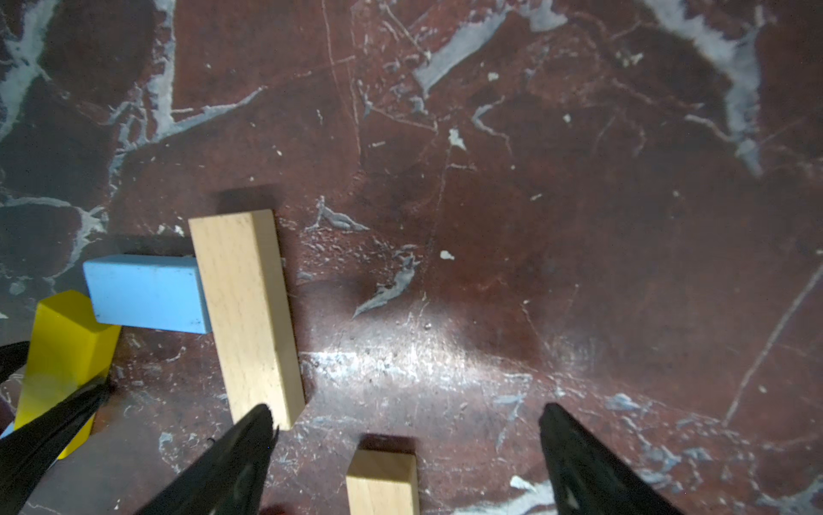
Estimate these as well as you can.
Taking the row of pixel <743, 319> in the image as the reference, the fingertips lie below it.
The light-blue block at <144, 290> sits 12.5 cm from the gripper's fingertips.
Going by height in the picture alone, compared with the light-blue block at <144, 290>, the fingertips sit lower.
